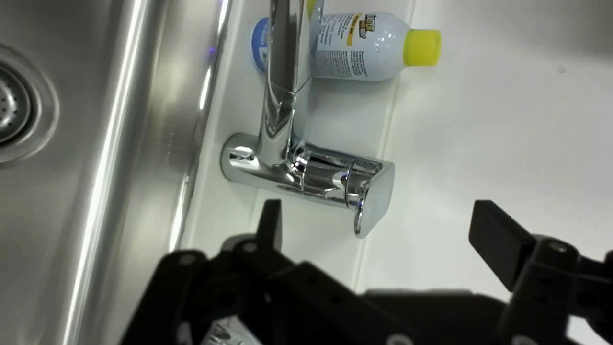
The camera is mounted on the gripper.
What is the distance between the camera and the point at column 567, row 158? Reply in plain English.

The camera is 0.325 metres from the point at column 567, row 158.

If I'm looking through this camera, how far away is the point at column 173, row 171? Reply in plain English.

Roughly 0.407 metres from the viewpoint.

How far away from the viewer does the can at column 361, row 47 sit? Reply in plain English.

The can at column 361, row 47 sits about 0.342 metres away.

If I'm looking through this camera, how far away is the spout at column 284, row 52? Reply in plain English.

The camera is 0.259 metres from the spout at column 284, row 52.

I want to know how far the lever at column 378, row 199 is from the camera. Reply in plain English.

Its depth is about 0.290 metres.

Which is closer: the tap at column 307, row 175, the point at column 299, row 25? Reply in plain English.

the point at column 299, row 25

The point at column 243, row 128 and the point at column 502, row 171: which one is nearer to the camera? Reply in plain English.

The point at column 502, row 171 is closer to the camera.

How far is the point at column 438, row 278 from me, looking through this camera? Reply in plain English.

Close to 0.374 metres.

